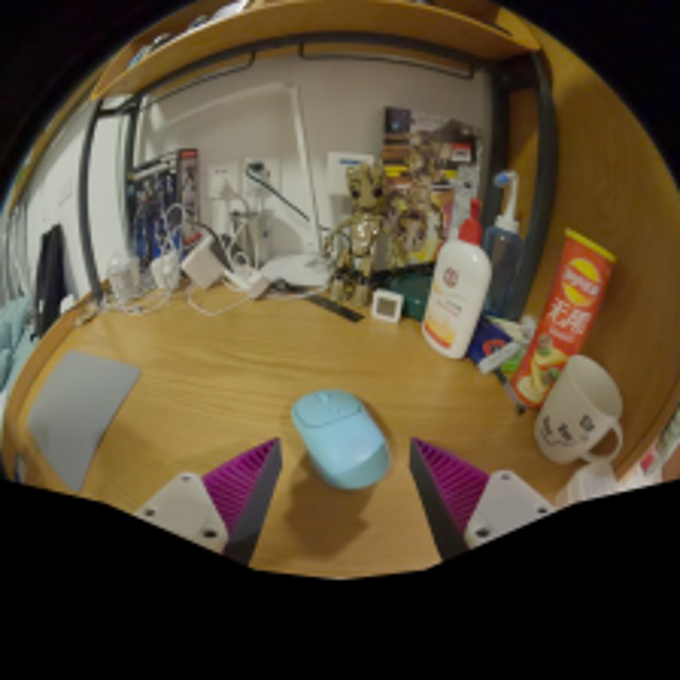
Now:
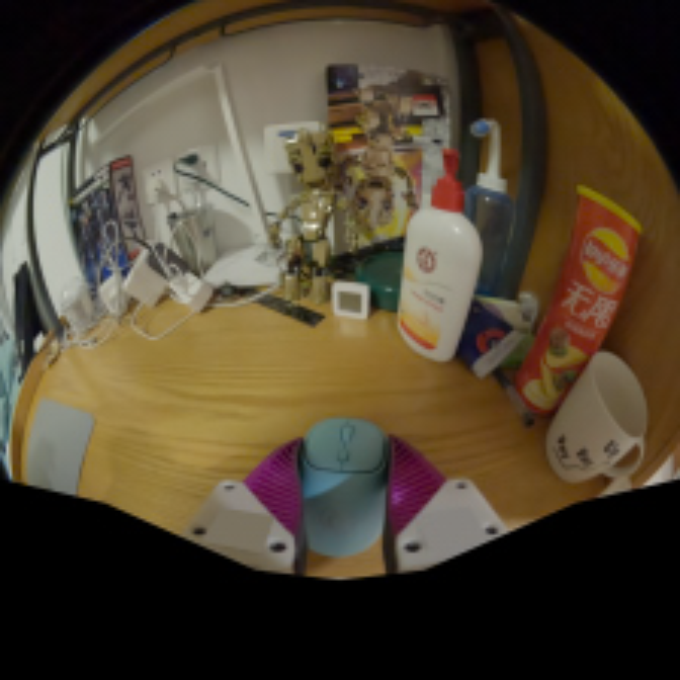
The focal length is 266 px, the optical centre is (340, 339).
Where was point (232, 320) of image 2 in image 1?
[284, 309]
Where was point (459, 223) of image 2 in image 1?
[477, 253]
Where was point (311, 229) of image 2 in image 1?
[359, 246]
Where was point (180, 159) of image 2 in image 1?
[249, 164]
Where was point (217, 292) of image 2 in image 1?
[271, 286]
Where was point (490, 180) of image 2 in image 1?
[505, 222]
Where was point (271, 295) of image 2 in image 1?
[319, 295]
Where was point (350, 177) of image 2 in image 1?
[394, 208]
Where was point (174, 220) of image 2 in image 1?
[237, 217]
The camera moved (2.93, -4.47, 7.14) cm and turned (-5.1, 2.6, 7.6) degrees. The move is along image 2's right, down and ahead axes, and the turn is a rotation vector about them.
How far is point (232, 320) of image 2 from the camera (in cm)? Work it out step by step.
Same point in image 1: (284, 309)
Lens distortion: too large to triangulate
Depth ≈ 33.7 cm
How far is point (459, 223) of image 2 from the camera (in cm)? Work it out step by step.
Same point in image 1: (477, 253)
Lens distortion: too large to triangulate
Depth ≈ 17.8 cm
